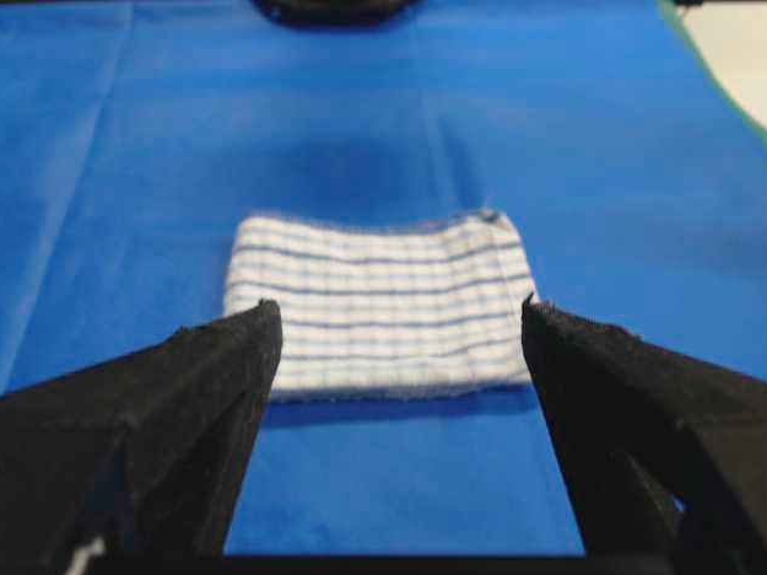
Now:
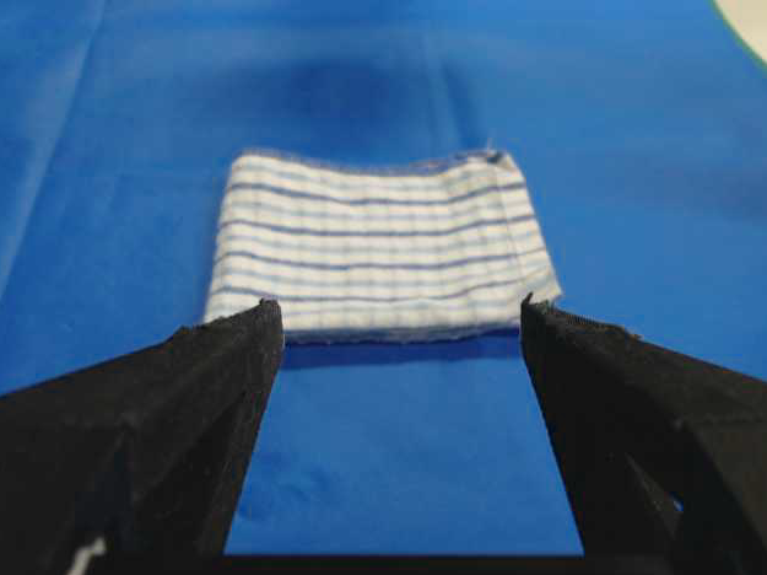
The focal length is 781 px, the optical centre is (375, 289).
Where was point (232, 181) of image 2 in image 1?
[239, 243]
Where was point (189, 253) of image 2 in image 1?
[196, 314]
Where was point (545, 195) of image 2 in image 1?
[542, 259]
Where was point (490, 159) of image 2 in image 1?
[487, 218]
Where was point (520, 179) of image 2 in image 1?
[517, 239]
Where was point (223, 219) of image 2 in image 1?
[231, 280]
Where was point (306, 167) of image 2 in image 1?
[309, 228]
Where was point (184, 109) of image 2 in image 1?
[192, 174]
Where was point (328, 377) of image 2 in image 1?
[331, 435]
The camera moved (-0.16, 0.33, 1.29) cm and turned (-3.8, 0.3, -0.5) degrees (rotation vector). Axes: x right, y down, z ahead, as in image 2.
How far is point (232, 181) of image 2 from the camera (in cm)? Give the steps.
In image 1: (239, 243)
Lens distortion: small
With the camera's turn undone = (239, 243) rotated by (3.8, -0.3, 0.5) degrees = (235, 189)
Parallax in y = 189 − 181 = 8 px, too small to triangulate
Depth by eye ≈ 46.9 cm
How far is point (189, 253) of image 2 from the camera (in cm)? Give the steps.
In image 1: (196, 314)
Lens distortion: small
With the camera's turn undone = (196, 314) rotated by (3.8, -0.3, 0.5) degrees = (192, 261)
Parallax in y = 261 − 253 = 8 px, too small to triangulate
Depth by eye ≈ 45.4 cm
